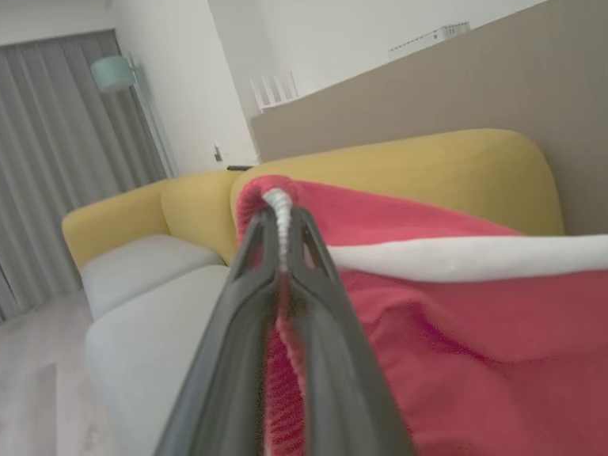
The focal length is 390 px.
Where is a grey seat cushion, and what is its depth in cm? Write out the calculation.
Location: (127, 275)
Edge pixels: (85, 293), (195, 244)
Size in pixels = √((195 - 85)² + (293 - 244)²) = 120 px
True size ≈ 56.6 cm
Depth = focal length · true size / size in pixels = 390 · 56.6 / 120 = 183.9 cm
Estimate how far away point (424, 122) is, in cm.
107.0
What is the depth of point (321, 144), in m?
1.492
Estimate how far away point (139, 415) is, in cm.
76.7
